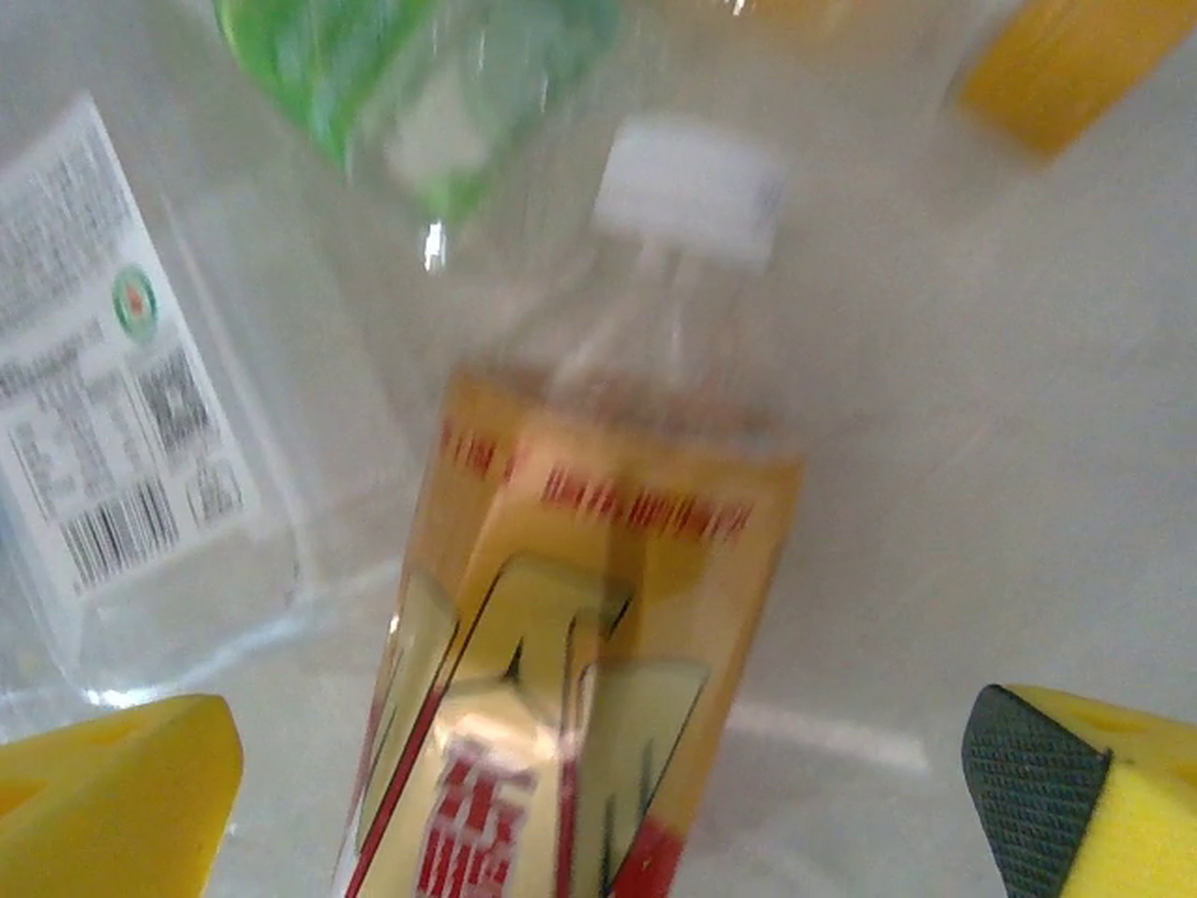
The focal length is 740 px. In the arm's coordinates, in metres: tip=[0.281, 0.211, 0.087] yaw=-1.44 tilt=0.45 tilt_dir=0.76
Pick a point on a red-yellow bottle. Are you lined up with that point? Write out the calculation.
Red-yellow bottle: pixel (580, 655)
Spot straight below the gripper: (629, 682)
Error right in the picture ≈ -0.007 m
Error up in the picture ≈ 0.004 m
Picture right, in the arm's axes = (cos(yaw), sin(yaw)) = (cos(-1.44), sin(-1.44)) = (0.130, -0.991)
Picture up, in the arm's axes = (-sin(yaw), cos(yaw)) = (0.991, 0.130)
Move = error right × picture right + error up × picture up = -0.007 × (0.130, -0.991) + 0.004 × (0.991, 0.130) = (0.003, 0.007) m
Target = tip + move = (0.281, 0.211) + (0.003, 0.007) = (0.284, 0.218) m
Distance to move = √(0.003² + 0.007²) = 0.008 m
Lined up (within 0.02 m)? 0.008 < 0.02, so yes
